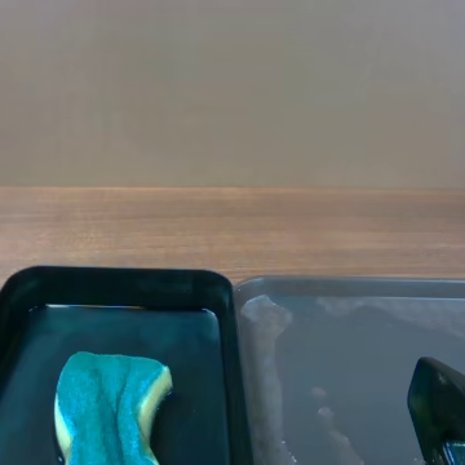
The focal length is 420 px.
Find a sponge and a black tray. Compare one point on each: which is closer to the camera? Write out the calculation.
Sponge: pixel (114, 386), depth ≈ 26.1 cm
Black tray: pixel (154, 314), depth ≈ 36.7 cm
Compare the depths: 26.1 < 36.7
Closer: sponge
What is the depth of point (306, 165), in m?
0.62
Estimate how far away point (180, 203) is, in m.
0.57
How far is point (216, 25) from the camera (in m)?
0.51
